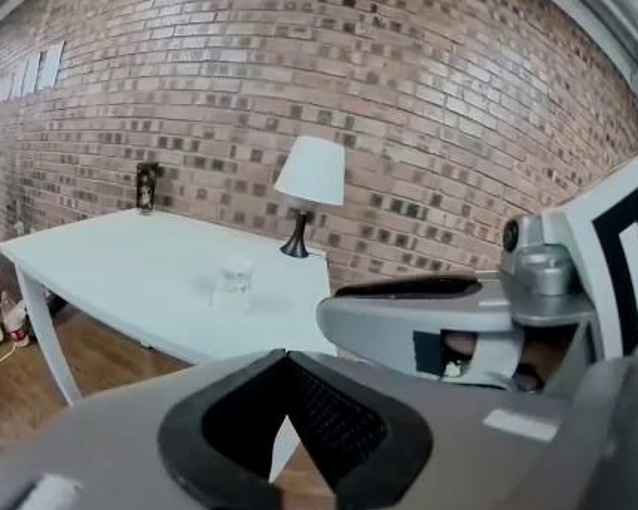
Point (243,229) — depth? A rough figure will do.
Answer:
84 cm
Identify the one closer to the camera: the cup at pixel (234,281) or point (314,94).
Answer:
The cup at pixel (234,281)
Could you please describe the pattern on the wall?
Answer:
The wall has rows of reddish-brown bricks with scattered darker ones and pale mortar lines.
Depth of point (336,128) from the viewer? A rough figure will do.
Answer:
73 cm
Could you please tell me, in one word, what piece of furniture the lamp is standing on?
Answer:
Table
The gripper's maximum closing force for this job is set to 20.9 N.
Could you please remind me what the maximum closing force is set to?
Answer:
20.9 N
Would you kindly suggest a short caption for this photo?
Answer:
Gripper facing a white table
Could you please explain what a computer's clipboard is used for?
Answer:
It temporarily holds copied or cut content so that it can be pasted elsewhere.
